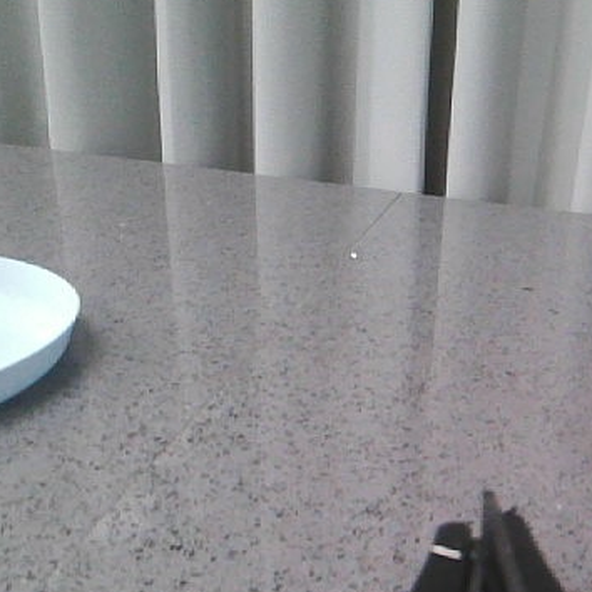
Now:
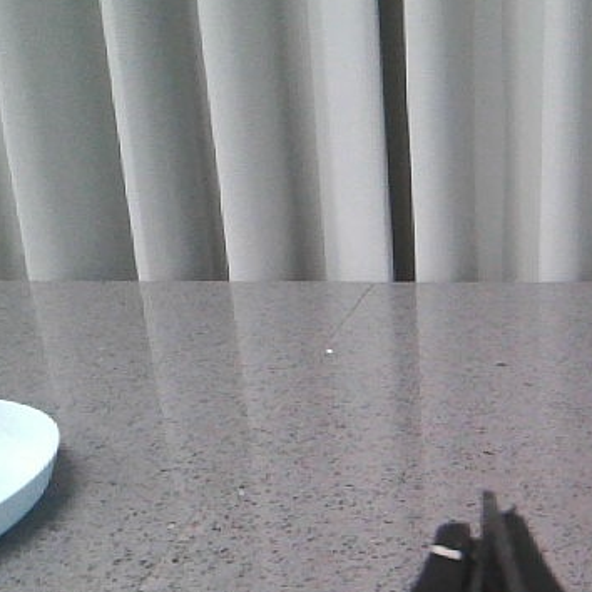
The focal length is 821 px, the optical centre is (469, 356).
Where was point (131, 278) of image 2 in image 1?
[155, 159]
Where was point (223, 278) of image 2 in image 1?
[248, 170]
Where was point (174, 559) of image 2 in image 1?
[189, 439]
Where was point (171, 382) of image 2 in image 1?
[192, 266]
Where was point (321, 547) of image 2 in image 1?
[338, 445]
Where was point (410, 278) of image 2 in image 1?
[440, 192]
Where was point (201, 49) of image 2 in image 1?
out of view
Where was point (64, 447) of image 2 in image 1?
[82, 316]
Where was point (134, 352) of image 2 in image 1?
[155, 232]
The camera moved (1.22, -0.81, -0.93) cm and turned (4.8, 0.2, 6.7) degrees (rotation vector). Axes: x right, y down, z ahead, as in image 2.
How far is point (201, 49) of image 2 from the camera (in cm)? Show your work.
Match in image 1: out of view, so can't triangulate
Estimated depth: about 72.7 cm
